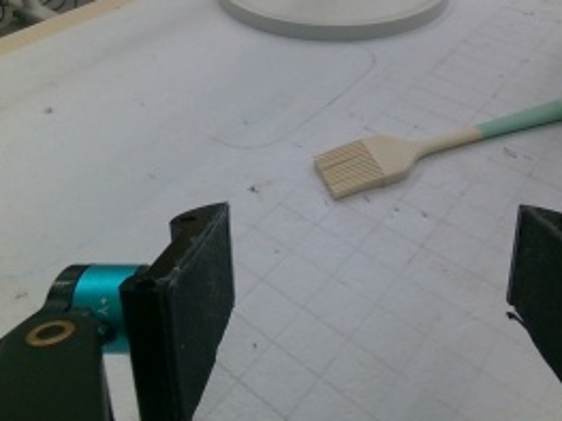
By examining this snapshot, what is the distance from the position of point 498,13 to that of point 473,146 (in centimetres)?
18.5

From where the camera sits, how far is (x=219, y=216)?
0.10 m

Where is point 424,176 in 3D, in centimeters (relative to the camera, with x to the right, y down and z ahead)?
(7.8, -1.9, 24.4)

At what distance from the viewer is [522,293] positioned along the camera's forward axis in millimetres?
107

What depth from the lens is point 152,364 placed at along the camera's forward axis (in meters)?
0.07

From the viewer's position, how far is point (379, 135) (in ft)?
0.87

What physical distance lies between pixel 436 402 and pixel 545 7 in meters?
0.37

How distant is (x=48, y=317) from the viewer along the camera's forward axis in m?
0.07

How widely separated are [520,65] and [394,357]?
248 mm

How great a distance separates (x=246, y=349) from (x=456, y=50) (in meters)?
0.27

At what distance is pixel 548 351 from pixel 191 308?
0.230 feet

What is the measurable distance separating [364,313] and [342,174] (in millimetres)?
84

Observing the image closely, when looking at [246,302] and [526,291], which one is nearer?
[526,291]

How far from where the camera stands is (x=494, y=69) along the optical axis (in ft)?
1.03

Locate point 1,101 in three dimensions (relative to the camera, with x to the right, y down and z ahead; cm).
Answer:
(-18.0, -7.1, 31.9)

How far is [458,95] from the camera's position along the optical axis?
0.29 metres

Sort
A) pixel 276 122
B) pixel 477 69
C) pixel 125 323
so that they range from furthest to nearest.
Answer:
pixel 477 69 > pixel 276 122 > pixel 125 323

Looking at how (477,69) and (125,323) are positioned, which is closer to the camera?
(125,323)

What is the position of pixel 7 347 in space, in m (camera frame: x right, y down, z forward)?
(-0.037, 0.018, 0.066)

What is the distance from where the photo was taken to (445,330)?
182mm

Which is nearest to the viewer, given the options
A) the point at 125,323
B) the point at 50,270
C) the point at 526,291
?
the point at 125,323

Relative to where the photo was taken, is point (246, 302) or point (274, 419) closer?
point (274, 419)

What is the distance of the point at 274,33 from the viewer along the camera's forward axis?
1.190ft
